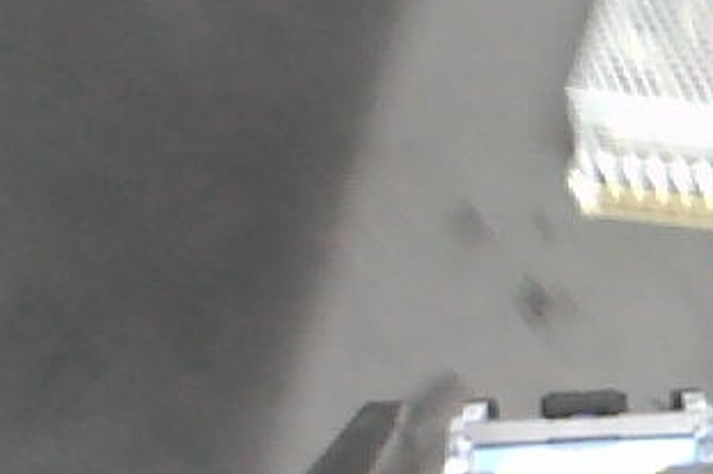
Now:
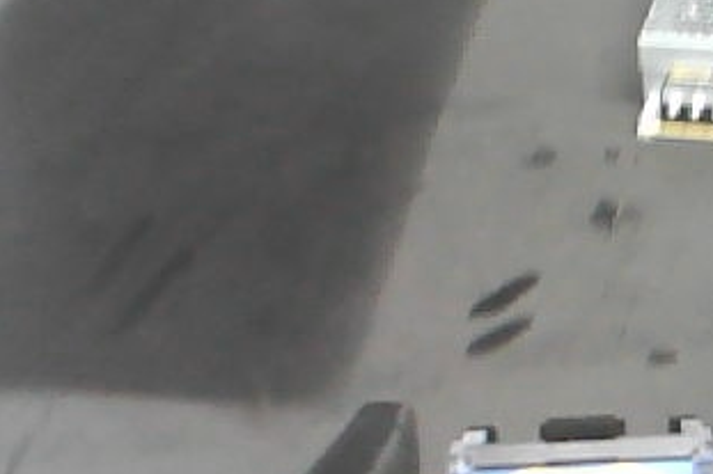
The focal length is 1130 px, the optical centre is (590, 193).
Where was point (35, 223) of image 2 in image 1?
out of view
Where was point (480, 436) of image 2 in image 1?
moved
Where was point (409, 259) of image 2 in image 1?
[322, 353]
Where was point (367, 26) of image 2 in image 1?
[282, 45]
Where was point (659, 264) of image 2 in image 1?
[589, 366]
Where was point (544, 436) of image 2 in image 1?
moved
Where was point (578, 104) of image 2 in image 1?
[508, 155]
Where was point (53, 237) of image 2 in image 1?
out of view
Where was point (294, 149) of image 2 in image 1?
[200, 206]
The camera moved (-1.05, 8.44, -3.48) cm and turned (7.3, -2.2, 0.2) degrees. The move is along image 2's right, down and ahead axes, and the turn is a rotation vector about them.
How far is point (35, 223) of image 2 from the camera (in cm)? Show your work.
Same point in image 1: out of view, so can't triangulate
Depth by eye ≈ 48.2 cm
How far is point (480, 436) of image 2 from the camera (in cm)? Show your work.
Same point in image 1: it moved, so can't triangulate
Depth by eye ≈ 12.0 cm
